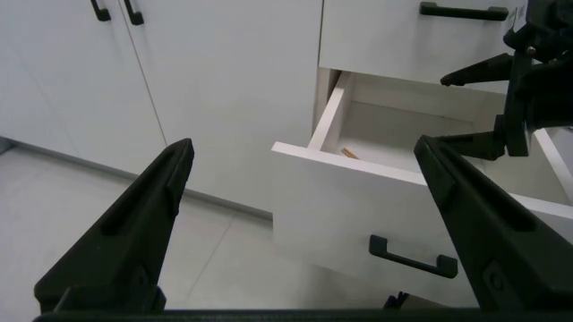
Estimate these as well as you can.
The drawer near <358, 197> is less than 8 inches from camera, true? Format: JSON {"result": false}
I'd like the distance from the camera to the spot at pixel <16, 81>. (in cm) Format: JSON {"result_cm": 77.5}
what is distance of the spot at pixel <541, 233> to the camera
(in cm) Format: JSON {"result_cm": 7.7}
